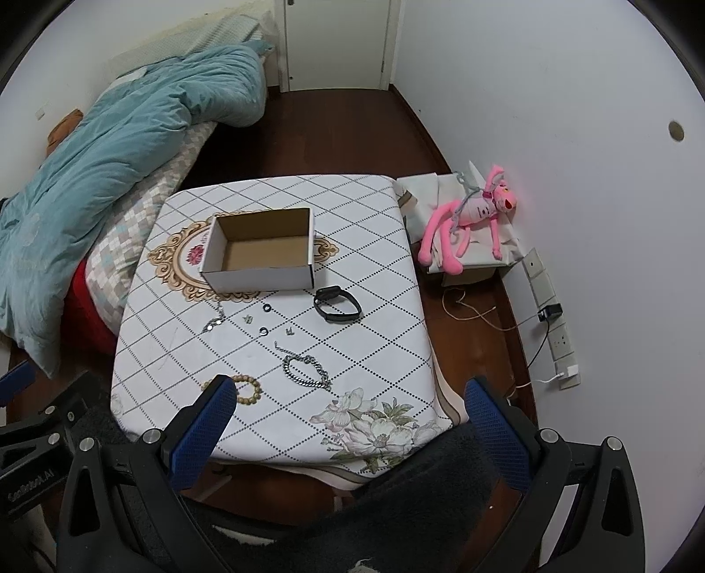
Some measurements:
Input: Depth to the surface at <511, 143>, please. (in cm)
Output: Its depth is about 70 centimeters.
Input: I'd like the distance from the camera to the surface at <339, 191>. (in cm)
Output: 57 centimeters.
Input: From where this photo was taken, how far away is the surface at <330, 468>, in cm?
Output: 36 centimeters from the camera.
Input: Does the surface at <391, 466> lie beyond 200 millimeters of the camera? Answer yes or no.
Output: Yes
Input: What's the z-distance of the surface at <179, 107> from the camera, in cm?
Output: Maybe 55 centimeters.
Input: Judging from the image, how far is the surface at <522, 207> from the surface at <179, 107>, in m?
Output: They're about 1.14 meters apart.
